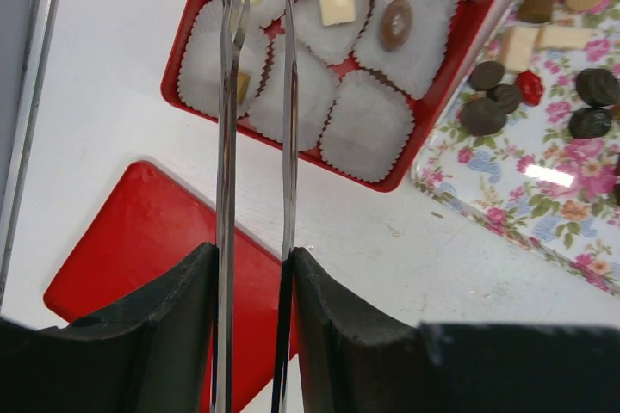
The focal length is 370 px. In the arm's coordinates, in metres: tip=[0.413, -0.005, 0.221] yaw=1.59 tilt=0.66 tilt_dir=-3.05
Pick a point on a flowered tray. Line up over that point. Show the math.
Flowered tray: at (525, 178)
Going straight down, the gripper lands at: (276, 177)
Gap right in the image ≈ 0.227 m
Gap up in the image ≈ 0.004 m
Image right, in the arm's axes = (cos(yaw), sin(yaw)) = (cos(1.59), sin(1.59)) = (-0.019, 1.000)
Image up, in the arm's axes = (-sin(yaw), cos(yaw)) = (-1.000, -0.019)
Move = gap right × image right + gap up × image up = 0.227 × (-0.019, 1.000) + 0.004 × (-1.000, -0.019) = (-0.008, 0.227) m
New position = tip + move = (0.413, -0.005) + (-0.008, 0.227) = (0.405, 0.222) m
Distance to move = √((-0.008)² + 0.227²) = 0.227 m
Lined up already (within 0.02 m)? 0.227 ≥ 0.02, so no
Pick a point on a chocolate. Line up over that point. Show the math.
Chocolate: at (482, 118)
Going straight down, the gripper lands at: (276, 177)
Gap right in the image ≈ 0.172 m
Gap up in the image ≈ 0.056 m
Image right, in the arm's axes = (cos(yaw), sin(yaw)) = (cos(1.59), sin(1.59)) = (-0.019, 1.000)
Image up, in the arm's axes = (-sin(yaw), cos(yaw)) = (-1.000, -0.019)
Move = gap right × image right + gap up × image up = 0.172 × (-0.019, 1.000) + 0.056 × (-1.000, -0.019) = (-0.059, 0.171) m
New position = tip + move = (0.413, -0.005) + (-0.059, 0.171) = (0.354, 0.166) m
Distance to move = √((-0.059)² + 0.171²) = 0.181 m
Lined up already (within 0.02 m)? 0.181 ≥ 0.02, so no
